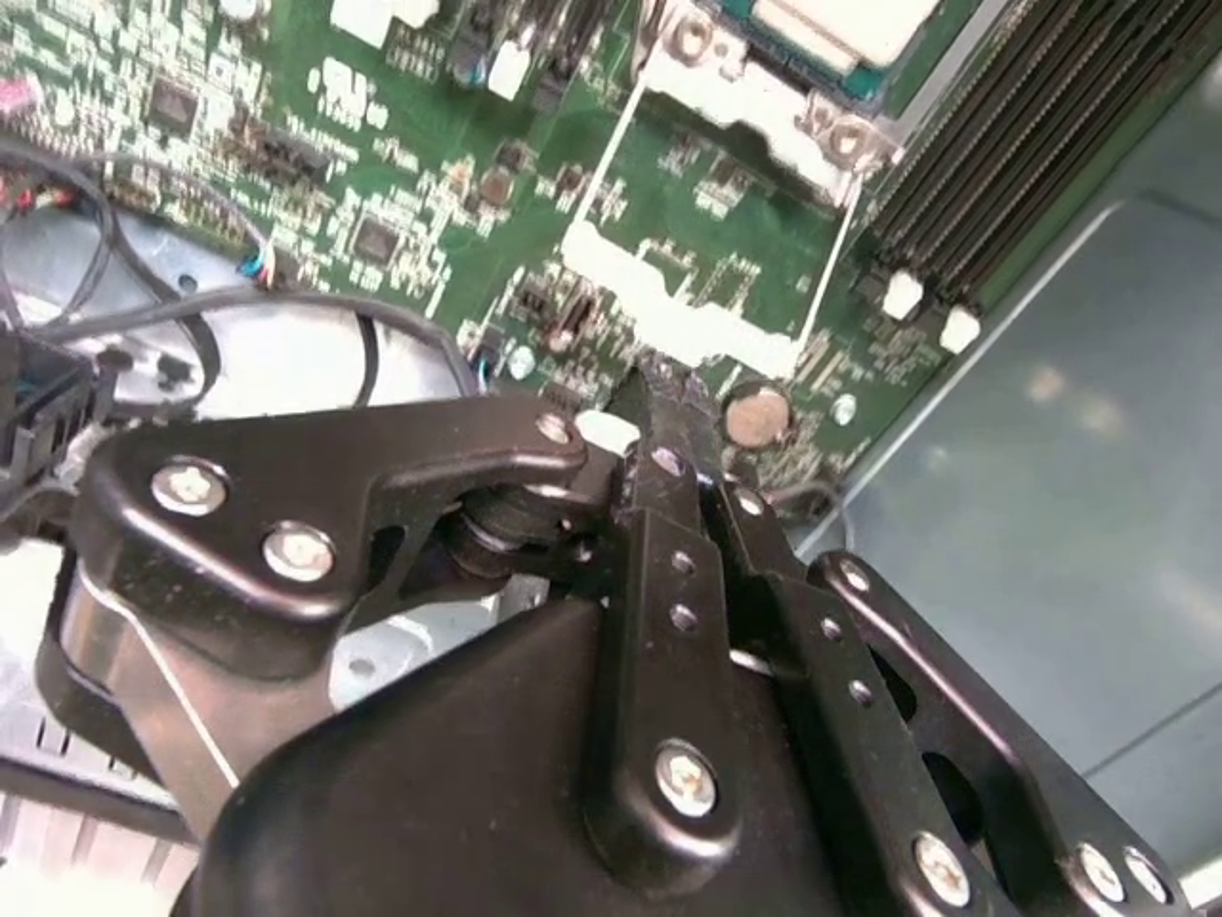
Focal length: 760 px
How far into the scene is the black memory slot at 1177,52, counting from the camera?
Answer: 7.2 inches
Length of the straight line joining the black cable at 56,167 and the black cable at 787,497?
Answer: 9.0 inches
